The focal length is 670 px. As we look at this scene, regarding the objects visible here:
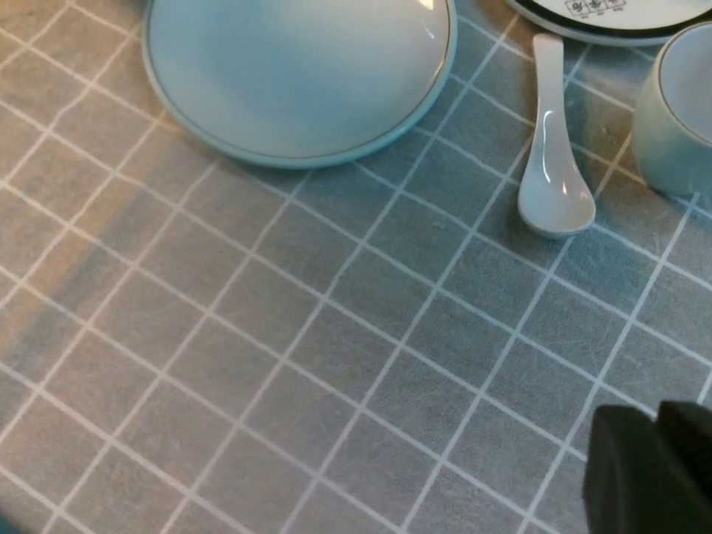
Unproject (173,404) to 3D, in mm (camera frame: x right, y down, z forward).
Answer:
(-92, 70, 349)

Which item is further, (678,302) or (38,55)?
(38,55)

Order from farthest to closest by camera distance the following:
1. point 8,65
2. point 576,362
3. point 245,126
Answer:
point 8,65 > point 245,126 > point 576,362

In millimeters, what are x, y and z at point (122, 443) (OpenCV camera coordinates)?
(-116, 88, 344)

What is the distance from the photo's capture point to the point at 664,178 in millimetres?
349

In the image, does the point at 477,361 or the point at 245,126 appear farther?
the point at 245,126

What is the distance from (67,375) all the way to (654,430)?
32.4cm

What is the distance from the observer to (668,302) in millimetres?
354

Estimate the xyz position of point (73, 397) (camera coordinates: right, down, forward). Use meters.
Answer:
(-0.143, 0.066, 0.353)

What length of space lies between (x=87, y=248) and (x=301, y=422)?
6.01 inches

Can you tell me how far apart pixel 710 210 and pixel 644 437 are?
32.3 cm

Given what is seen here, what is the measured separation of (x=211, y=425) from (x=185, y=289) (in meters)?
0.07

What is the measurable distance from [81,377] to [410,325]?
0.17 meters

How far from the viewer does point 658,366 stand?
1.123 feet

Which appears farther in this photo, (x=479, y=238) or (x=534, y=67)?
(x=534, y=67)

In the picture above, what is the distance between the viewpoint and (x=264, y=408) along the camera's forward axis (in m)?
0.35

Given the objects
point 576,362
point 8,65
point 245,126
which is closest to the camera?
point 576,362

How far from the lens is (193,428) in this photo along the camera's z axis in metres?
0.34

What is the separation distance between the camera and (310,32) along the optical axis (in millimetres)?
410

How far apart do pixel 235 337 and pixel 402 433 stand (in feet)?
0.33

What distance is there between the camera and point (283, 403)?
0.35 meters

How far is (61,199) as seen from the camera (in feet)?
1.28

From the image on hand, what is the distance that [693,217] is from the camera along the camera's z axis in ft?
1.21
